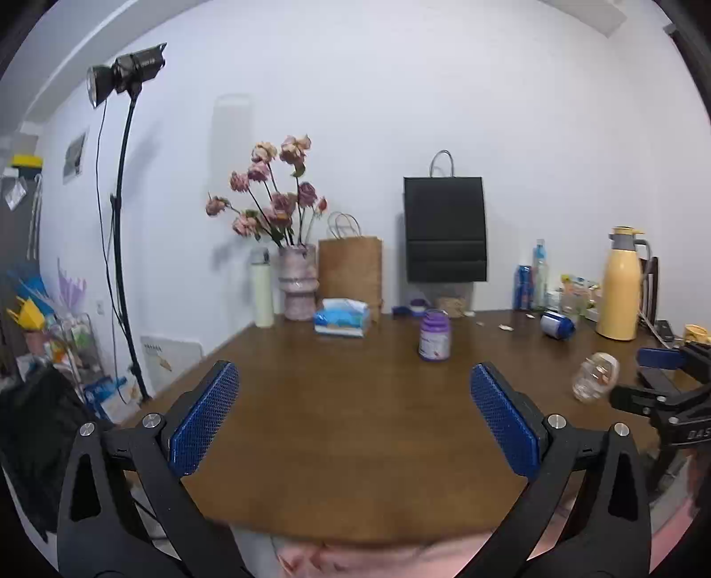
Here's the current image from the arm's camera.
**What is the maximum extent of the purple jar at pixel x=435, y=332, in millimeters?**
106

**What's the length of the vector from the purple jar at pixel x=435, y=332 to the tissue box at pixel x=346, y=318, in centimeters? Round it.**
26

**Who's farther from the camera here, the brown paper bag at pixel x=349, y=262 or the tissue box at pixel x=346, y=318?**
brown paper bag

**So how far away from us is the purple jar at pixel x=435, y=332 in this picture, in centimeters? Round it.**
53

